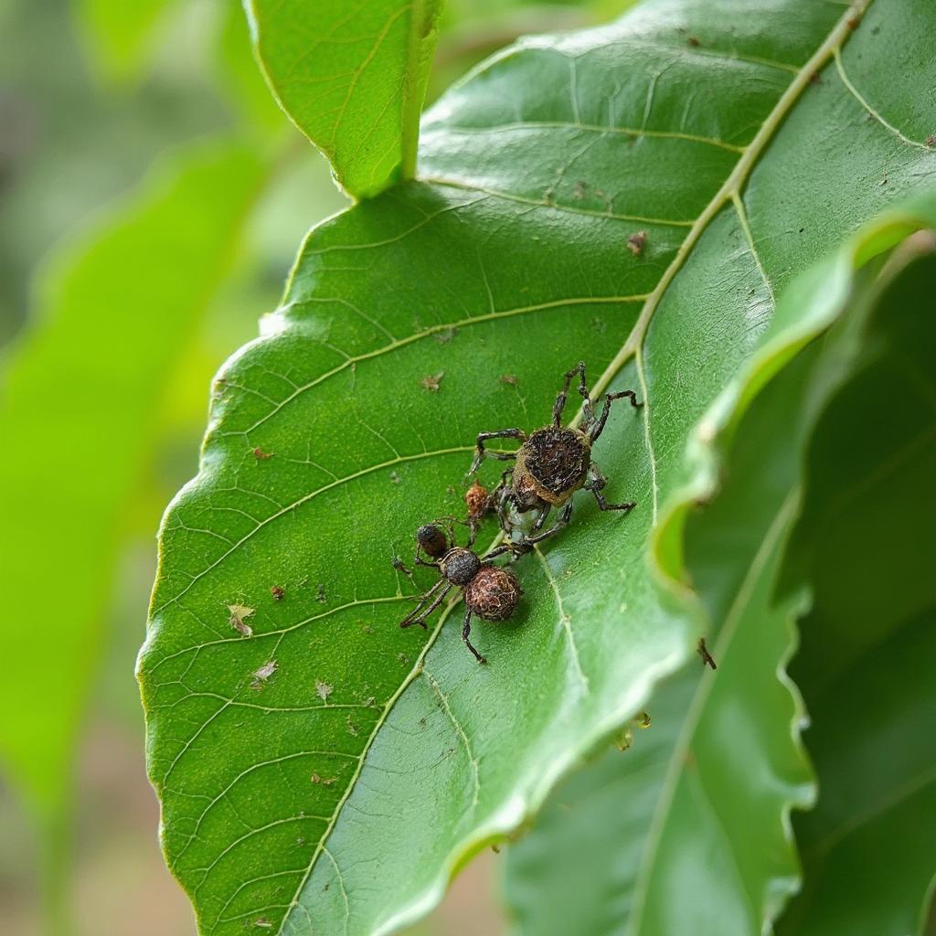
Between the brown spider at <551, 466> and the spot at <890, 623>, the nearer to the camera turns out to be the brown spider at <551, 466>.
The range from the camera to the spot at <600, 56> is 146 mm.
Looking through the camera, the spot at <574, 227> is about 140 mm away.
